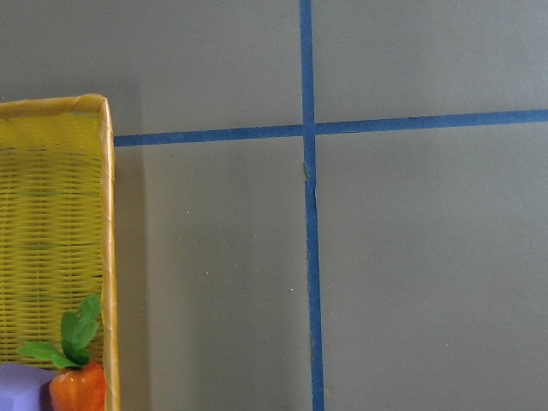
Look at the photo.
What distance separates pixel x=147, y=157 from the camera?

36.7cm

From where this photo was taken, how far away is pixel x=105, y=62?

37.4cm

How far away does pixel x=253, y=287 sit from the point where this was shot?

35.4cm

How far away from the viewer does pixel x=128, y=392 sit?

36.5cm

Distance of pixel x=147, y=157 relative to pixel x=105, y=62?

10.0cm

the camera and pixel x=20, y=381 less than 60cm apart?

yes

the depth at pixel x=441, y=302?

33.5cm

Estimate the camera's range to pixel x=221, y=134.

35.9cm

